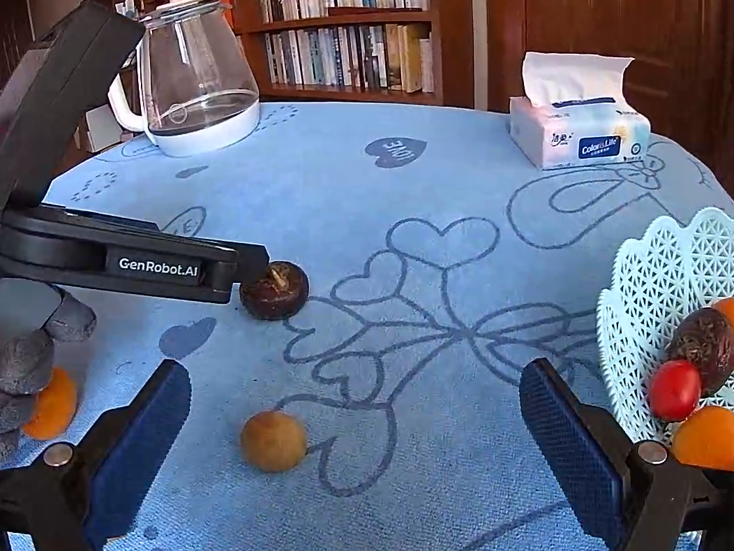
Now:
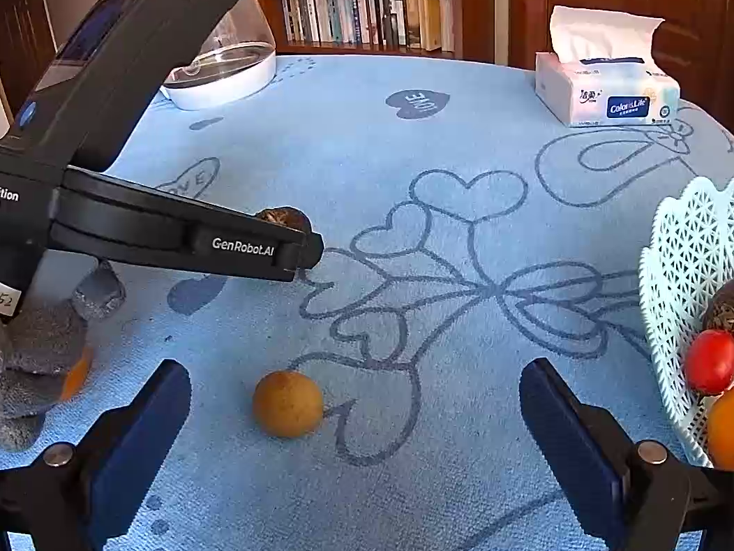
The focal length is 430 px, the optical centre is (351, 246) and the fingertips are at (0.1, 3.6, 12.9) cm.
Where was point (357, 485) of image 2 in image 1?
[339, 514]
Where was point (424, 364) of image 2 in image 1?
[399, 403]
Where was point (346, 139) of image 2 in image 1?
[326, 188]
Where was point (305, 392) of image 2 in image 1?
[290, 430]
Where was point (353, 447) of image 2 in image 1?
[334, 480]
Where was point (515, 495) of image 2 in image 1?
[486, 520]
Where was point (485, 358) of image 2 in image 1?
[456, 396]
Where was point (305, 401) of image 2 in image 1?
[289, 438]
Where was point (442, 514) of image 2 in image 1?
[418, 538]
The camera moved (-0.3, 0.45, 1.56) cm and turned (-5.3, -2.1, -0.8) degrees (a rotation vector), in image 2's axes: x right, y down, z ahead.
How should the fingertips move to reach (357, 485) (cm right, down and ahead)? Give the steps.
In image 1: (339, 514)
Lens distortion: too large to triangulate
Estimated depth ~ 13.9 cm
Right of the camera ~ 0.2 cm
Down from the camera ~ 8.7 cm
Offset = (right, down, depth) - fingertips = (0.2, 8.7, 13.9) - (0.1, 3.6, 12.9) = (0.1, 5.1, 1.0) cm
Between the fingers? no
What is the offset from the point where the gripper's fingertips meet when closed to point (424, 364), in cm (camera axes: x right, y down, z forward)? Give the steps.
In image 1: (399, 403)
Lens distortion: too large to triangulate
Estimated depth ~ 17.8 cm
Right of the camera ~ 3.1 cm
Down from the camera ~ 5.1 cm
Offset = (right, down, depth) - fingertips = (3.1, 5.1, 17.8) - (0.1, 3.6, 12.9) = (3.0, 1.5, 4.9) cm
Between the fingers? no
